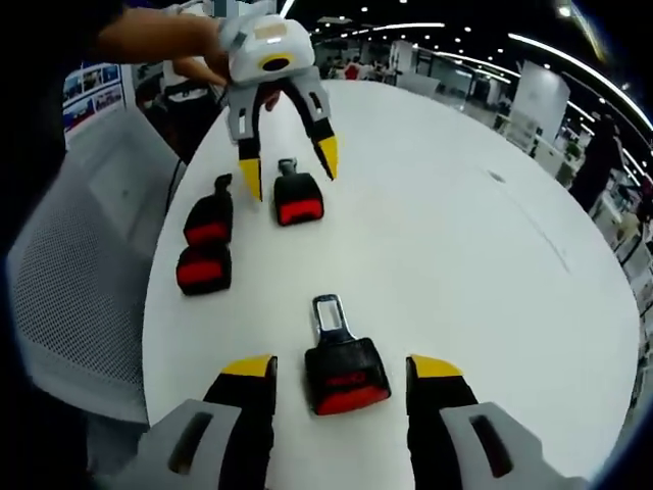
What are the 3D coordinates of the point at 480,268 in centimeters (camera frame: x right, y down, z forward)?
(17.0, 1.7, 20.9)

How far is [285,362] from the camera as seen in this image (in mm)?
148

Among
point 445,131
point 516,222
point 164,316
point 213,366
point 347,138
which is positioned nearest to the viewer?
point 213,366

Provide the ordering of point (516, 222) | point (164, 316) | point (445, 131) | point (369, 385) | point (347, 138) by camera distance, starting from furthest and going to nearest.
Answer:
point (445, 131) → point (347, 138) → point (516, 222) → point (164, 316) → point (369, 385)

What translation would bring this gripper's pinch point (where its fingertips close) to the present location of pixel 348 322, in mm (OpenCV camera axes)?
(9, -6, 47)

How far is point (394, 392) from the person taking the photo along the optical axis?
13.5cm

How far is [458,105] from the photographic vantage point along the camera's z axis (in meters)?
3.60

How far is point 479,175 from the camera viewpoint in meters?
0.36

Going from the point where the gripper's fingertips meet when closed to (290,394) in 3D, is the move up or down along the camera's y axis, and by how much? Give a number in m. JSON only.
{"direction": "down", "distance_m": 0.041}

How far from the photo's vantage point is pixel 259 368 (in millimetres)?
86

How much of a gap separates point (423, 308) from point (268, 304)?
0.14 m

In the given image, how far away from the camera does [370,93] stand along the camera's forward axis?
0.84m

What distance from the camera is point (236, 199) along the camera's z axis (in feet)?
0.88

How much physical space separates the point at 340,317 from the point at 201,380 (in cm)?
12.9

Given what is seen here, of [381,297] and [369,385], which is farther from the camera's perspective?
[381,297]

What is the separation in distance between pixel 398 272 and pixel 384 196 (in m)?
0.12

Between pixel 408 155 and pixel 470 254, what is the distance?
0.24m

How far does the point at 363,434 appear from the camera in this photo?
0.12m

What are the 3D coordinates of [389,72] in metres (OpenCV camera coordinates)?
(1.354, -4.349, 3.719)

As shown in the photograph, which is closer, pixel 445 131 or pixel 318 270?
pixel 318 270

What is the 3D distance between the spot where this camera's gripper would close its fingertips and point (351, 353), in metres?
0.01

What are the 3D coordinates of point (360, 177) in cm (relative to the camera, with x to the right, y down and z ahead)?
(4.1, -11.4, 30.5)

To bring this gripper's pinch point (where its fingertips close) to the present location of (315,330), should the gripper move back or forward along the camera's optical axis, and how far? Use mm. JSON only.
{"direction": "forward", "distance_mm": 41}

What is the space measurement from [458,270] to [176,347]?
291mm

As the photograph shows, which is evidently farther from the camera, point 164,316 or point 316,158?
point 316,158

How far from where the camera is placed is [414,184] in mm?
303

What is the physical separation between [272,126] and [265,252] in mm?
415
